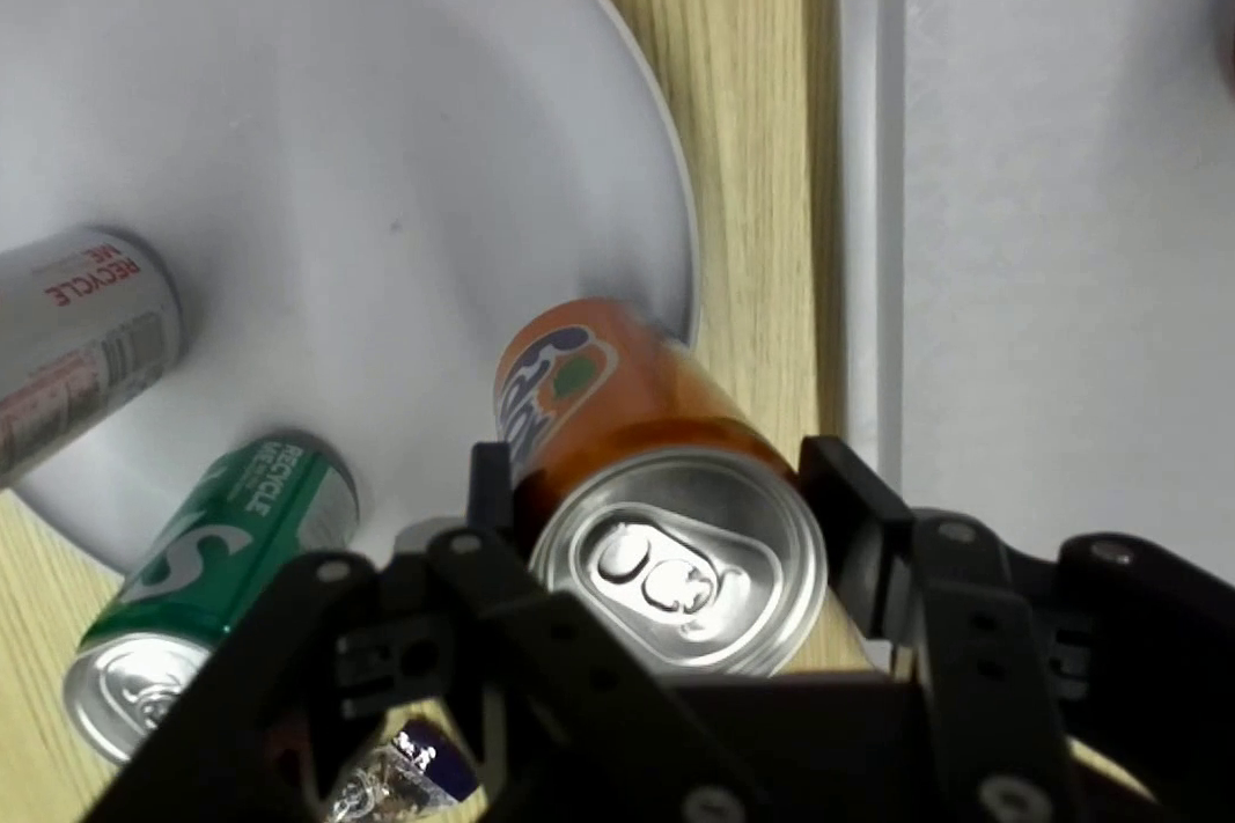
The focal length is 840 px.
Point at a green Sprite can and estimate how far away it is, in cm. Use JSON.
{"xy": [266, 512], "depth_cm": 25.5}
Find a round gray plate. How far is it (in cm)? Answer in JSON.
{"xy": [384, 159], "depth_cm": 25.9}
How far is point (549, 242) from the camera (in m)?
0.263
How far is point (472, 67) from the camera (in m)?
0.245
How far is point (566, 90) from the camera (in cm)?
24.3
